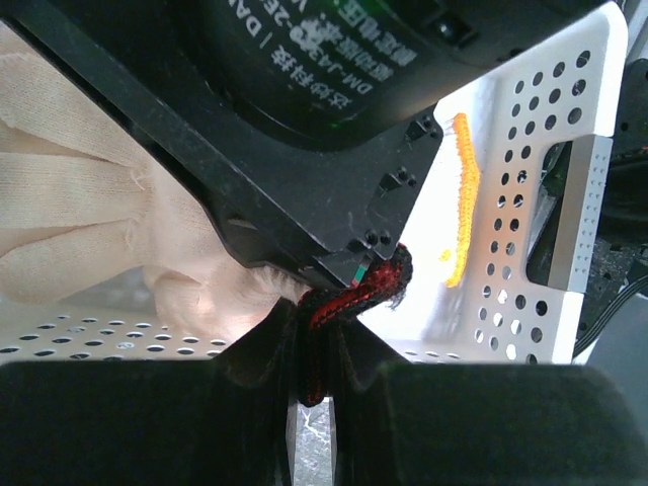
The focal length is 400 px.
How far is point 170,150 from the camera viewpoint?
0.235 ft

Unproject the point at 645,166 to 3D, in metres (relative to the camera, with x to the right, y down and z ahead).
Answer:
(0.198, -0.048, 0.236)

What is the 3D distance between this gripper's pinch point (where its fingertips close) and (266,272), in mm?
24

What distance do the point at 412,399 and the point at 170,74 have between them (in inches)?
2.40

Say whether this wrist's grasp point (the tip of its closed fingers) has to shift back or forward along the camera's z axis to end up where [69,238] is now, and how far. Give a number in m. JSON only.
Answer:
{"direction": "forward", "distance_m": 0.027}

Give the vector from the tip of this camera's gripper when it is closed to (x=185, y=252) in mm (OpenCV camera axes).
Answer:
(-54, -16, 16)

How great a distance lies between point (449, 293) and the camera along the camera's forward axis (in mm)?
270

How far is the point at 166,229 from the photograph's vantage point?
0.542 ft

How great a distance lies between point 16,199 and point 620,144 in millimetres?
358

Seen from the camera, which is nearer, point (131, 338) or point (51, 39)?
point (51, 39)

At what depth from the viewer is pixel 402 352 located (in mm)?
252

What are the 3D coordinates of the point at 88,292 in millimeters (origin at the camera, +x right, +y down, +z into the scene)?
(-136, 27, 236)

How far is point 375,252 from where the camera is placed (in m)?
0.09

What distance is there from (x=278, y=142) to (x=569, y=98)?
0.20 meters

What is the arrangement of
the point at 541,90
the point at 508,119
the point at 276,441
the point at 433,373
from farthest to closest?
the point at 508,119
the point at 541,90
the point at 276,441
the point at 433,373

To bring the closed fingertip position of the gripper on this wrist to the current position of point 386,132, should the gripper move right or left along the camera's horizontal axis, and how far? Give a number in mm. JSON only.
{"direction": "right", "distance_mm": 17}

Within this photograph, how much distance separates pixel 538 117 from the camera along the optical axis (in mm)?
228

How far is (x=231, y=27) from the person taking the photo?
0.06 m

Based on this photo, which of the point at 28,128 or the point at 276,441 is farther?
the point at 28,128

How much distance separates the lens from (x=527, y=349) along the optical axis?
0.21 m

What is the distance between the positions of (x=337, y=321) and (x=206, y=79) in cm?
6.6

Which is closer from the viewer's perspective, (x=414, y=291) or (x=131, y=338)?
(x=131, y=338)

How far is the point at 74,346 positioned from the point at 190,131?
6.59 inches

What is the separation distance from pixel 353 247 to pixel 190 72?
0.151ft

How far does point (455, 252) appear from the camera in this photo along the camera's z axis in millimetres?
244

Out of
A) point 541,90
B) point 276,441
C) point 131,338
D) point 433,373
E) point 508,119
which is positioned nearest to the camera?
point 433,373

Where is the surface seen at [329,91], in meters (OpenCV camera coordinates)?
(0.002, -0.024, 0.061)
